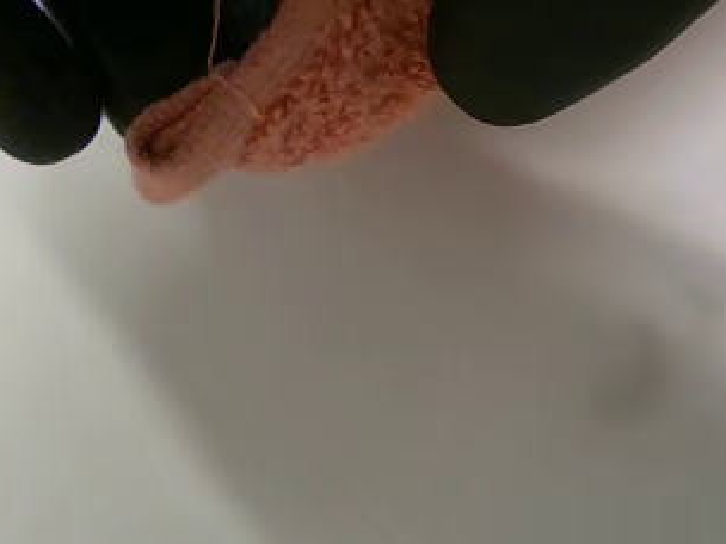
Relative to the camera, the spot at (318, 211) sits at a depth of 0.193m.
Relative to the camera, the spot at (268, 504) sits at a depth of 0.171m.
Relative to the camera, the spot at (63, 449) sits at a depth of 0.200m.
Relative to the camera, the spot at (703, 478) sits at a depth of 0.141m.
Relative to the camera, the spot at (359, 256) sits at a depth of 0.184m.
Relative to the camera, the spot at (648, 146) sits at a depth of 0.165m.
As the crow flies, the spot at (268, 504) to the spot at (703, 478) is 0.072m.
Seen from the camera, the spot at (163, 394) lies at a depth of 0.193m.
